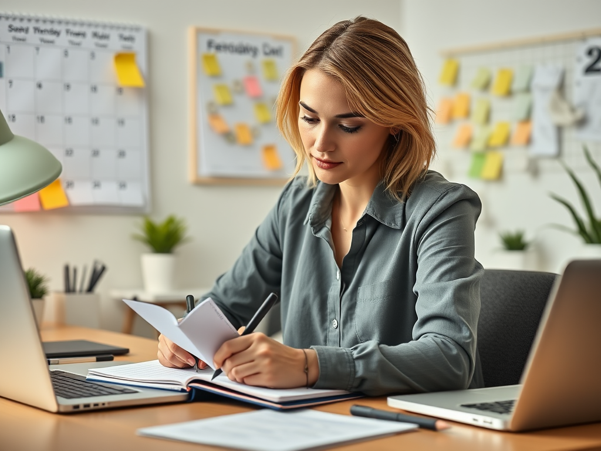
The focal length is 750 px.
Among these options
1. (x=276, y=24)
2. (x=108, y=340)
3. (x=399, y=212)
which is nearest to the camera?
(x=399, y=212)

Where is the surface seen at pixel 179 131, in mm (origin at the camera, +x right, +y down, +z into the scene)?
(-453, -350, 2791)

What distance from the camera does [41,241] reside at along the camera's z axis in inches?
100

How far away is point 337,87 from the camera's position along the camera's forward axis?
4.37 ft

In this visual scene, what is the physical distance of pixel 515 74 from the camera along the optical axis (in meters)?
2.97

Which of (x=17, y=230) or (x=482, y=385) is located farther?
(x=17, y=230)

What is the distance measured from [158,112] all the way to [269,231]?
1295mm

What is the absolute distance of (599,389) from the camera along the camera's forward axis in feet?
2.93

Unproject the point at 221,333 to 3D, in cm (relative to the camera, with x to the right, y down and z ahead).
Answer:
(-11, 15, 101)

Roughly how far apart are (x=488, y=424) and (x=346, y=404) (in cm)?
20

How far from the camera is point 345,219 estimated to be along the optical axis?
1.51 metres

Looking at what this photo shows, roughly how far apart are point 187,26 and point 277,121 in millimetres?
1389

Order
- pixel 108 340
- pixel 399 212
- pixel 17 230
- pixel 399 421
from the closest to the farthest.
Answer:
pixel 399 421 → pixel 399 212 → pixel 108 340 → pixel 17 230

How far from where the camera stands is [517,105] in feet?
9.74

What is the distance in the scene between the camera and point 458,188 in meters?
1.32

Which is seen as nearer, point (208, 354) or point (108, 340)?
point (208, 354)

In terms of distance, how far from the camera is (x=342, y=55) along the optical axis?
1348 millimetres

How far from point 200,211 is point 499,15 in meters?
1.44

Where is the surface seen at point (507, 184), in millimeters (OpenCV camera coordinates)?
(830, -163, 2986)

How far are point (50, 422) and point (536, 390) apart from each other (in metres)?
0.57

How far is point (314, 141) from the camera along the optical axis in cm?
138

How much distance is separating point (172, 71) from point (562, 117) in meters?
1.48

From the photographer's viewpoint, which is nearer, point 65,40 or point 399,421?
point 399,421
